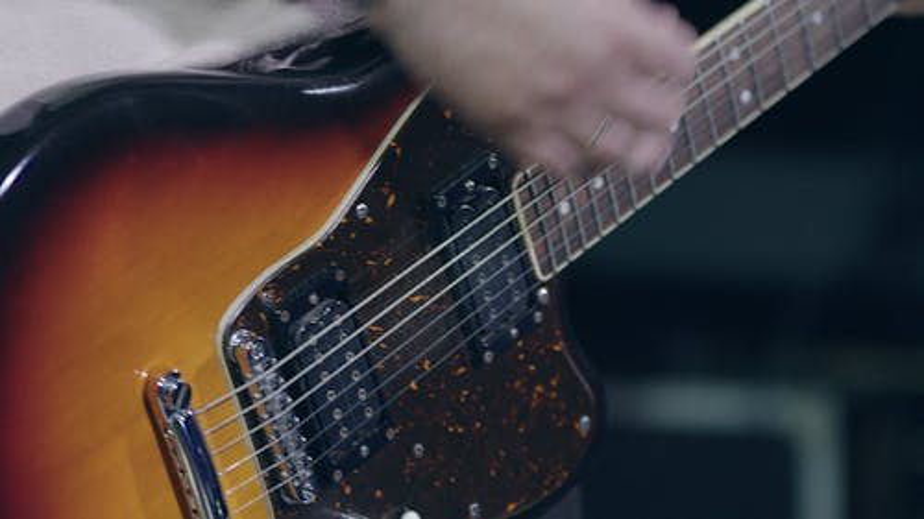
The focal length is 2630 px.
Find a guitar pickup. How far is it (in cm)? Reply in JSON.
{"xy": [486, 257], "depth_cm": 134.5}
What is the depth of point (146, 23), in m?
1.226
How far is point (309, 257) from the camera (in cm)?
124.9
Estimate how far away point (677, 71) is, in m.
1.117
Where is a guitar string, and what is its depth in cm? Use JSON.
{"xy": [413, 337], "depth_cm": 130.6}
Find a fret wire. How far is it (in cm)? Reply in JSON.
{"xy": [542, 222], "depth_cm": 137.2}
